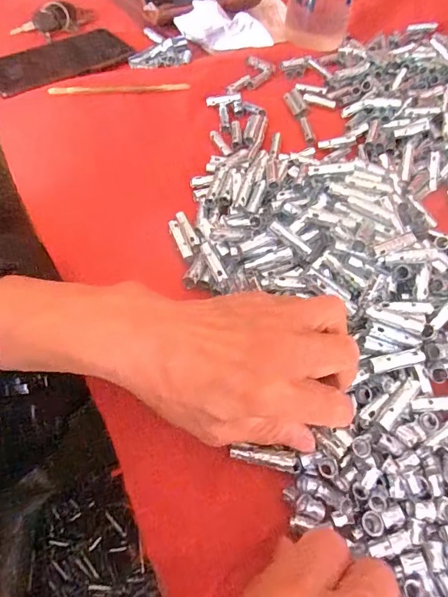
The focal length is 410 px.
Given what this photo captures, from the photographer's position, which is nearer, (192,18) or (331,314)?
(331,314)

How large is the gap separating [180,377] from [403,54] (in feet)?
1.689

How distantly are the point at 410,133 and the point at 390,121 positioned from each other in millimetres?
30

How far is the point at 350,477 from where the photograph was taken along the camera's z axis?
0.815 feet

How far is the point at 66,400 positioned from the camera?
0.460 metres

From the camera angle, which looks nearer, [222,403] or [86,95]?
[222,403]

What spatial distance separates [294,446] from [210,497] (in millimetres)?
59

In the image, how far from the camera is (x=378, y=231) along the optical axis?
31.0cm

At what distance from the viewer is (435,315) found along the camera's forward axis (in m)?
0.295

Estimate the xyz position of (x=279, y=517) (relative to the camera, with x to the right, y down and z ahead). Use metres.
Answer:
(0.033, 0.123, 0.244)

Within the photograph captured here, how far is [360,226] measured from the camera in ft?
1.022

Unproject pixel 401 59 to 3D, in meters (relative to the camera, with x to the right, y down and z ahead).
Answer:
(0.227, -0.305, 0.488)

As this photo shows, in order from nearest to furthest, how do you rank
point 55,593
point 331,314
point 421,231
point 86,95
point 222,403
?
point 222,403 → point 331,314 → point 421,231 → point 86,95 → point 55,593

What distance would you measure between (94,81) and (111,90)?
0.021 meters

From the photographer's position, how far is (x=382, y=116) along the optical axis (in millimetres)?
437

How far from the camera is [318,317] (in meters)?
0.241

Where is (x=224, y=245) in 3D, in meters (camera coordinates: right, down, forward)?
(0.001, -0.045, 0.332)

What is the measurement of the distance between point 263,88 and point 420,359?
38.0 centimetres

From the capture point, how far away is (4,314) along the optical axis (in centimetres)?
23.5

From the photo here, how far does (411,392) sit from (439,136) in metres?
0.301

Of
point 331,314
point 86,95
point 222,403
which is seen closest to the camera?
point 222,403

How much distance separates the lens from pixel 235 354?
0.705 ft

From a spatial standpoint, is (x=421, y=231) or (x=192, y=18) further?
(x=192, y=18)
